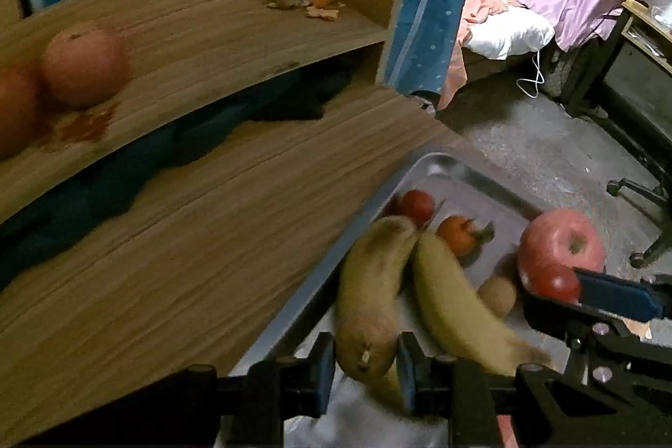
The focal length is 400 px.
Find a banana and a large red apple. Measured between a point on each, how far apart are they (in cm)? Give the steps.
Banana: at (372, 273), depth ≈ 22.9 cm
Large red apple: at (564, 237), depth ≈ 24.8 cm
Offset in the image plane ≈ 13.5 cm
Depth offset = 24.8 − 22.9 = 1.9 cm
Distance = √(offset in the image plane² + depth offset²) = √(13.5² + 1.9²) = 13.6 cm
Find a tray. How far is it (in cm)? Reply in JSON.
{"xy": [354, 422], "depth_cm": 21.1}
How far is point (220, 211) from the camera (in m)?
0.274
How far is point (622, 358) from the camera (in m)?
0.114
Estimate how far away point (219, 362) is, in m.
0.217
